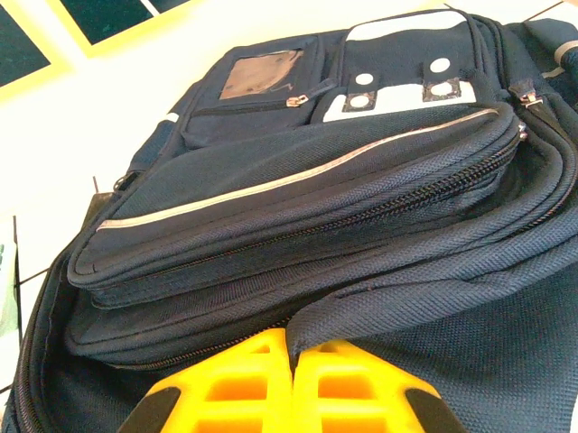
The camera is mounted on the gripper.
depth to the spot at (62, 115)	38.3cm
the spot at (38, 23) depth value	32.2cm
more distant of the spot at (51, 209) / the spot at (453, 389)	The spot at (51, 209)
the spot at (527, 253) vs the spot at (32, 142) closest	The spot at (527, 253)
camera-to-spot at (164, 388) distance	6.4cm
